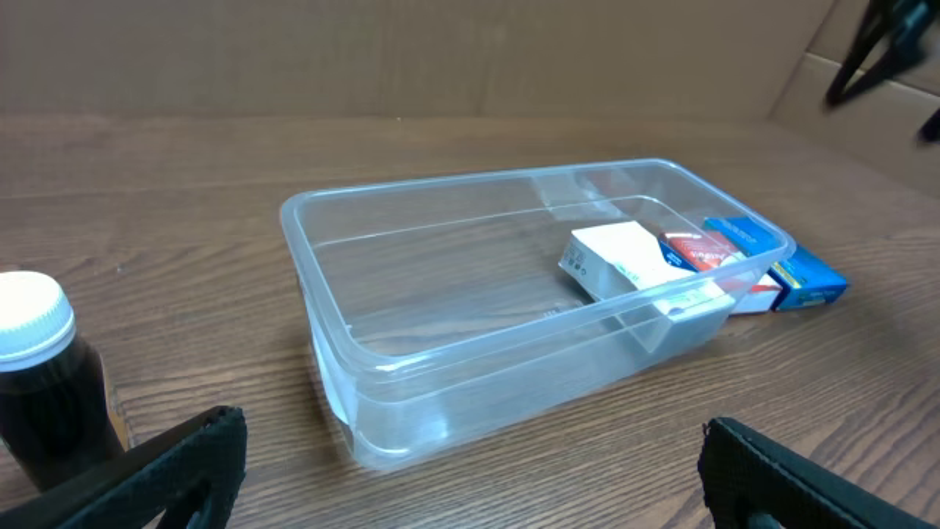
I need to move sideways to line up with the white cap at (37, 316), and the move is 14 cm to the left.
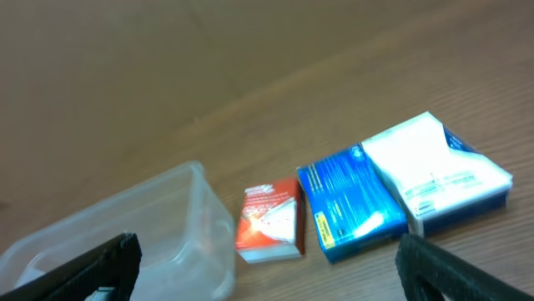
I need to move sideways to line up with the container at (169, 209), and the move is 13 cm to the left.
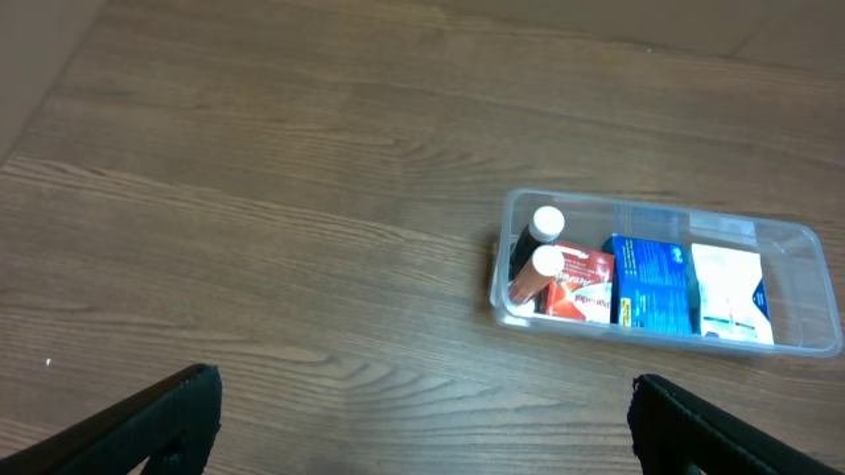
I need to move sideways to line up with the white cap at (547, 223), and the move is 11 cm to the right.
